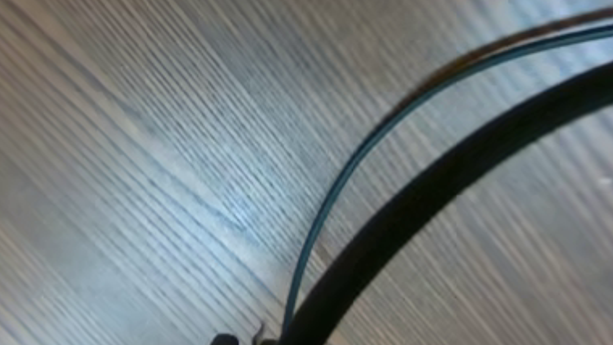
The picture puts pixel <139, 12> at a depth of 22.2 cm.
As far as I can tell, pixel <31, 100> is 25.2 cm from the camera.
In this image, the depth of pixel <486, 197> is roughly 22.8 cm.
